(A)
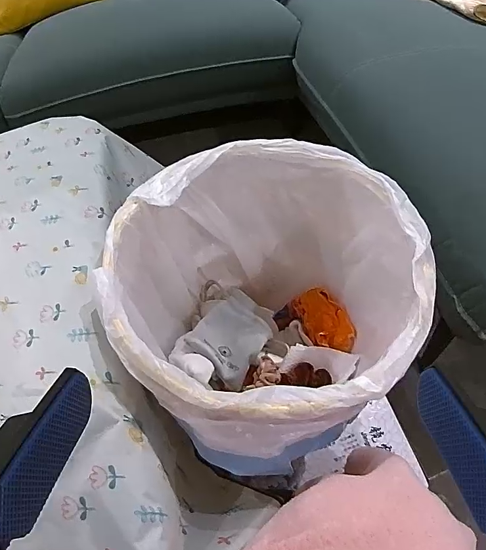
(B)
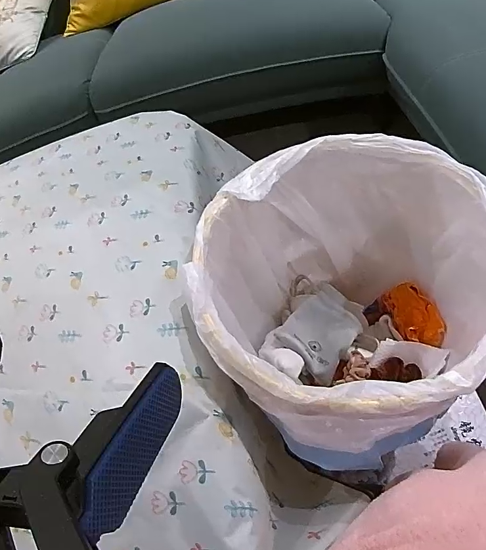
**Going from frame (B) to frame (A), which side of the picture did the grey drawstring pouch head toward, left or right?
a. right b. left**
b.

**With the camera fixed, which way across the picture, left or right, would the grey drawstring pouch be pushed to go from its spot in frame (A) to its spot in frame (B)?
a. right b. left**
a.

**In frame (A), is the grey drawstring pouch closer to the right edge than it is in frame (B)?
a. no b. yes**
a.

